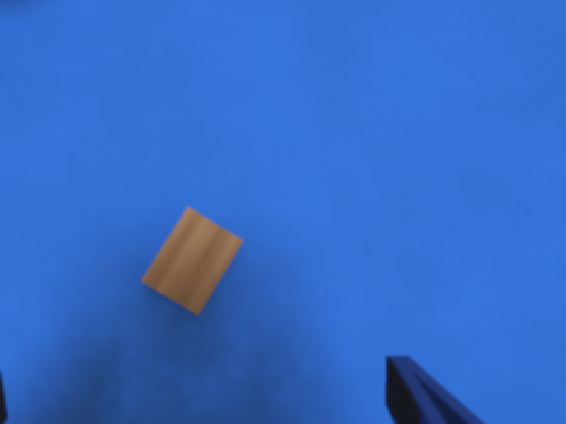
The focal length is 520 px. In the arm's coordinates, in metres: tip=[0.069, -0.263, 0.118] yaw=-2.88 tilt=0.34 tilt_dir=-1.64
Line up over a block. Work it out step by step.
Block: pixel (192, 261)
Spot straight below the gripper: (191, 319)
Offset right in the picture ~ 0.001 m
Offset up in the picture ~ 0.026 m
Picture right, in the arm's axes = (cos(yaw), sin(yaw)) = (cos(-2.88), sin(-2.88)) = (-0.966, -0.259)
Picture up, in the arm's axes = (-sin(yaw), cos(yaw)) = (0.259, -0.966)
Move = offset right * picture right + offset up * picture up = 0.001 * (-0.966, -0.259) + 0.026 * (0.259, -0.966) = (0.006, -0.025) m
Target = tip + move = (0.069, -0.263) + (0.006, -0.025) = (0.075, -0.288) m
Distance to move = sqrt(0.006**2 + (-0.025)**2) = 0.026 m
Lined up to begin with (within 0.02 m)? 0.026 >= 0.02, so no
